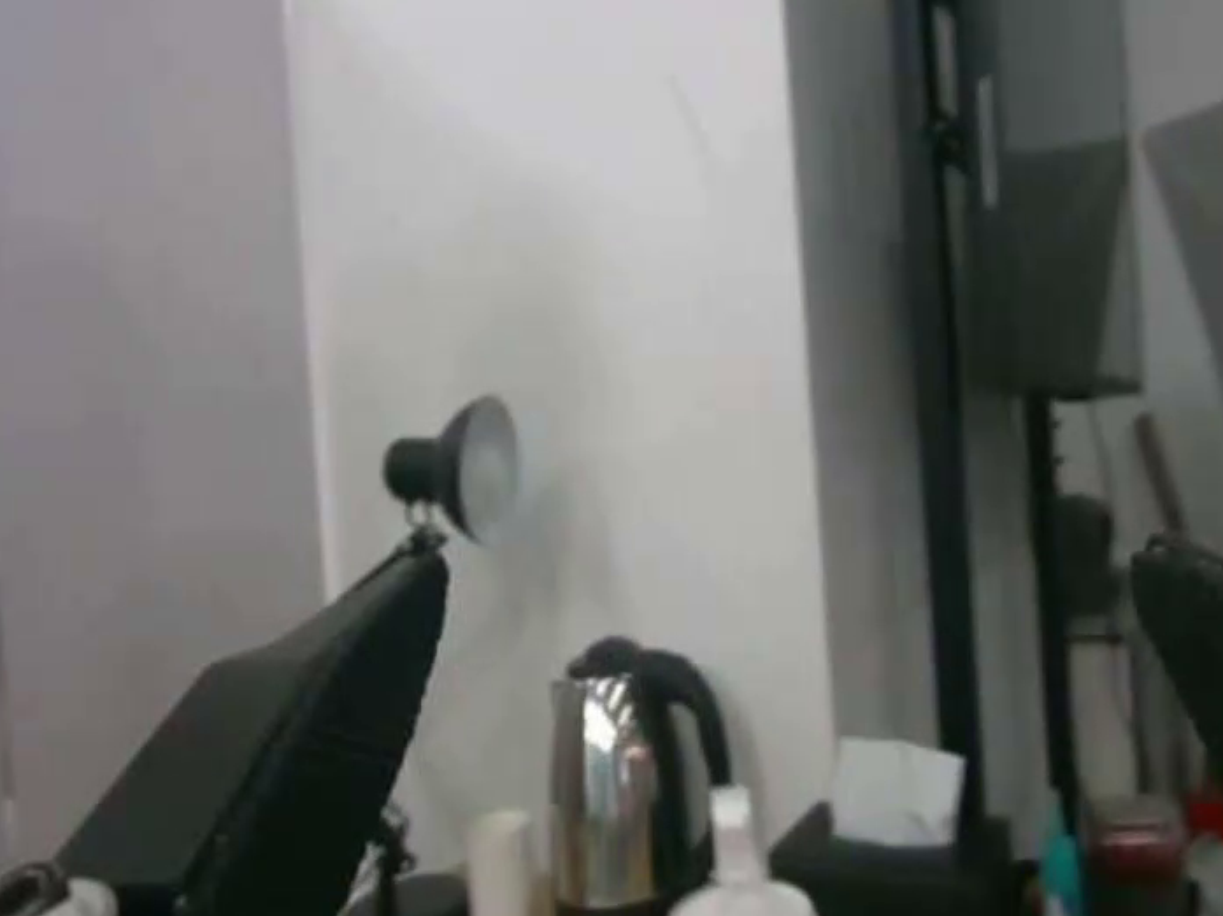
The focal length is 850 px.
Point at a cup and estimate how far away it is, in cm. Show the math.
Pixel: (497, 846)
Edge pixels: (467, 880), (532, 880)
Apparent span = 532 - 467 = 65 px
Actual span ~ 6.8 cm
Depth = focal length * actual span / apparent span = 850 * 6.8 / 65 = 88.9 cm
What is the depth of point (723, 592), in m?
0.940
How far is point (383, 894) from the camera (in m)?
0.954
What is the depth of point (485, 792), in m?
1.157
